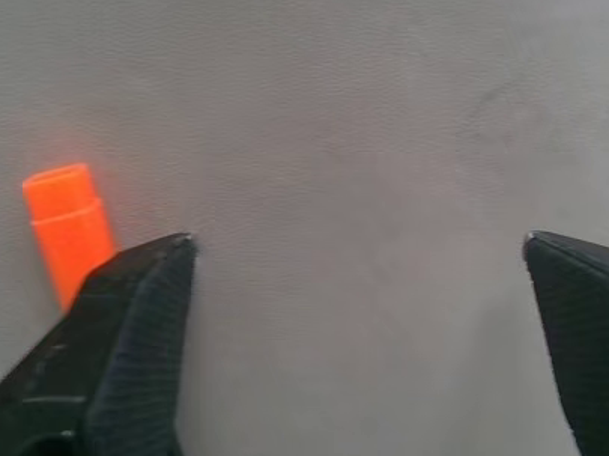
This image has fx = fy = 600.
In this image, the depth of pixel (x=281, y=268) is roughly 0.107 m.
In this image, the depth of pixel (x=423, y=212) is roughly 0.110 m.
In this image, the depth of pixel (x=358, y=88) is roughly 0.105 m.
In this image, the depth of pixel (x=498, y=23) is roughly 0.107 m.
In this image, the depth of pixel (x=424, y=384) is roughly 0.114 m.
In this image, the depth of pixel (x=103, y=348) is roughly 0.066 m.
